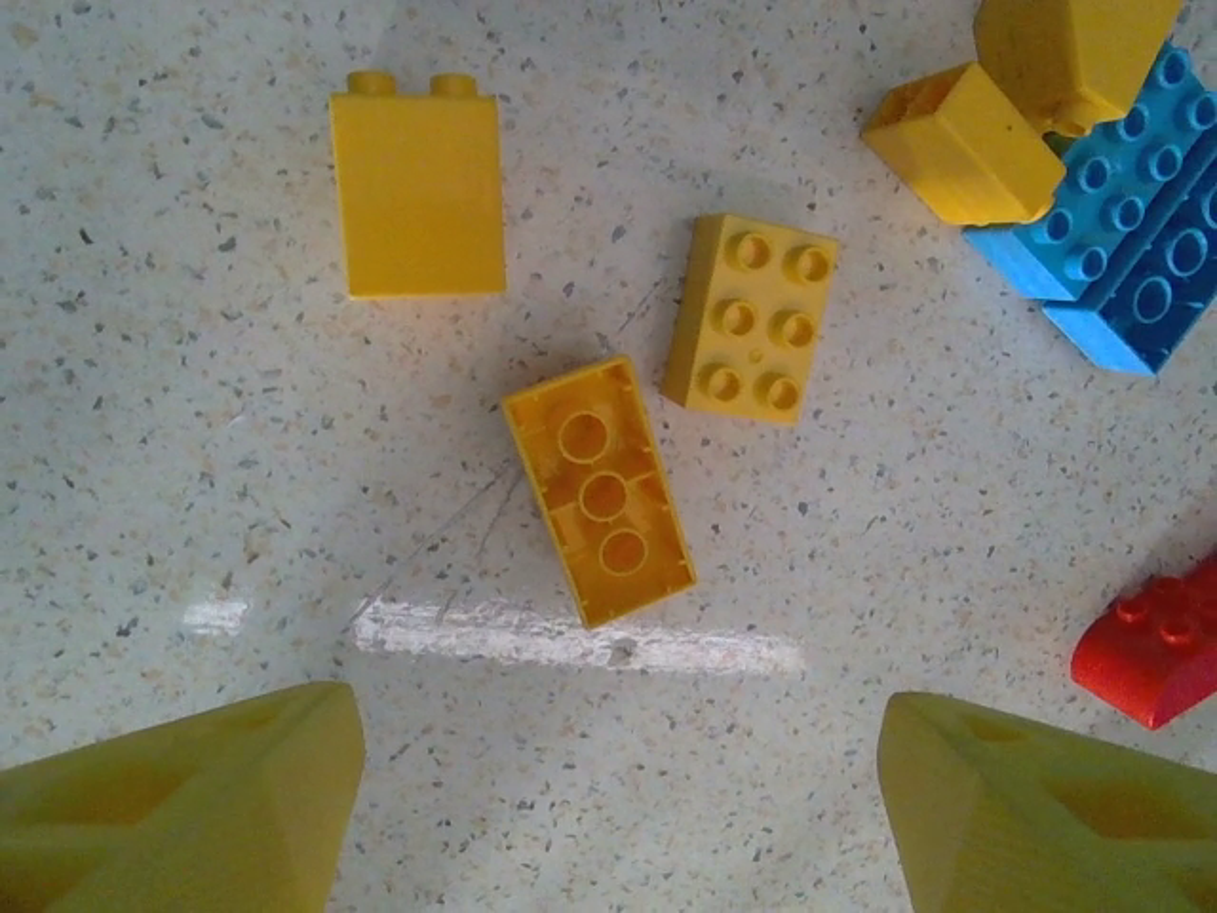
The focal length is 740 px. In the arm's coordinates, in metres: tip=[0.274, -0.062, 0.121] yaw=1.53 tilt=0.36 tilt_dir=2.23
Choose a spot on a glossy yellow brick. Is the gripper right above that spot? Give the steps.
Glossy yellow brick: pixel (580, 428)
Where the gripper would land: (504, 488)
Error right in the picture ≈ 0.016 m
Error up in the picture ≈ 0.020 m
Picture right, in the arm's axes = (cos(yaw), sin(yaw)) = (cos(1.53), sin(1.53)) = (0.041, 0.999)
Picture up, in the arm's axes = (-sin(yaw), cos(yaw)) = (-0.999, 0.041)
Move = error right × picture right + error up × picture up = 0.016 × (0.041, 0.999) + 0.020 × (-0.999, 0.041) = (-0.019, 0.017) m
New position = tip + move = (0.274, -0.062) + (-0.019, 0.017) = (0.255, -0.045) m
Length of the move = √((-0.019)² + 0.017²) = 0.025 m
Lined up (within 0.02 m)? 0.025 ≥ 0.02, so no
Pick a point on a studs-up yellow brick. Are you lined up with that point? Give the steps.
Studs-up yellow brick: pixel (415, 156)
Where the gripper would land: (504, 488)
Error right in the picture ≈ -0.019 m
Error up in the picture ≈ 0.078 m
Picture right, in the arm's axes = (cos(yaw), sin(yaw)) = (cos(1.53), sin(1.53)) = (0.041, 0.999)
Picture up, in the arm's axes = (-sin(yaw), cos(yaw)) = (-0.999, 0.041)
Move = error right × picture right + error up × picture up = -0.019 × (0.041, 0.999) + 0.078 × (-0.999, 0.041) = (-0.079, -0.016) m
New position = tip + move = (0.274, -0.062) + (-0.079, -0.016) = (0.195, -0.078) m
Length of the move = √((-0.079)² + (-0.016)²) = 0.081 m
Lined up (within 0.02 m)? 0.081 ≥ 0.02, so no
